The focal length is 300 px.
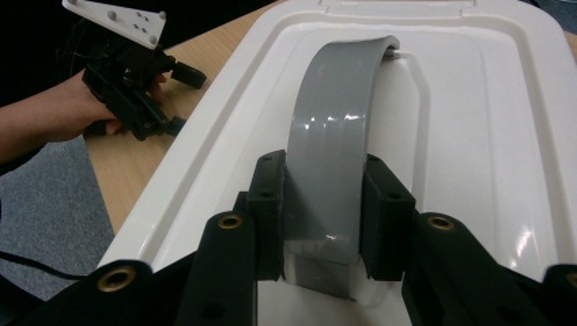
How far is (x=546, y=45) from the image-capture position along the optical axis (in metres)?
0.147

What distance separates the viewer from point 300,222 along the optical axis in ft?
0.291

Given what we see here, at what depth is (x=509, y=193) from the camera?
0.332 ft

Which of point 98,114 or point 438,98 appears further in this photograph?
point 98,114

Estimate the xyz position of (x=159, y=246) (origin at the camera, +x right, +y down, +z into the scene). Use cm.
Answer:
(-5.0, 3.3, 11.5)

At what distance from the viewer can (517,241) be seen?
9.3 cm

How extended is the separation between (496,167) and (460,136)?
0.021 meters

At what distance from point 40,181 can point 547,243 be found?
1445 millimetres

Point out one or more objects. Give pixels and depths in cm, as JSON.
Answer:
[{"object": "lid", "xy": [490, 136], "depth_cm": 12.1}]

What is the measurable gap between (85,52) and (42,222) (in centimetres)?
101.5

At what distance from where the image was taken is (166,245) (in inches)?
4.58

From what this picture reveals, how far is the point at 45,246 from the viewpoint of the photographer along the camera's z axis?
958 millimetres

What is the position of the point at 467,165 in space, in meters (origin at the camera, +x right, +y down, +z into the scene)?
(0.069, 0.001, 0.113)

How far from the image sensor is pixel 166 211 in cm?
12.0

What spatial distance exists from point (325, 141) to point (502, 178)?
7.0 cm

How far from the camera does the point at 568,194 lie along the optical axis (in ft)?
0.303

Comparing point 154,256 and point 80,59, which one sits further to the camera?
point 80,59

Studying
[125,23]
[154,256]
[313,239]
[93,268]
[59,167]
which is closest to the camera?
[313,239]
